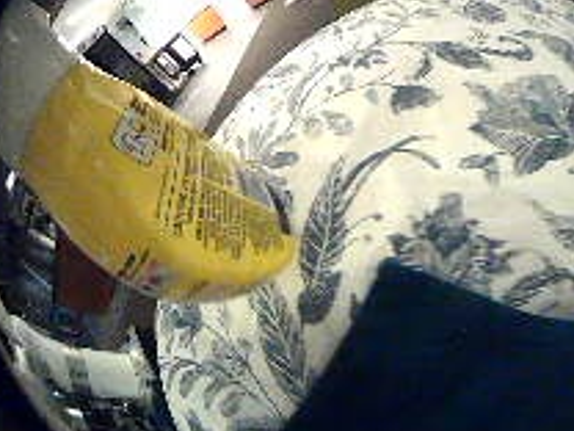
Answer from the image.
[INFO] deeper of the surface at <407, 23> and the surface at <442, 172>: surface at <407, 23>
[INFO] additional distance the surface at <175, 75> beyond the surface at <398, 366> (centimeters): 318.2
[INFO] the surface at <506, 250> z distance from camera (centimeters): 7.0
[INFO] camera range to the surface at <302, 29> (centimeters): 192.3
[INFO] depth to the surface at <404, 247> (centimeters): 10.4
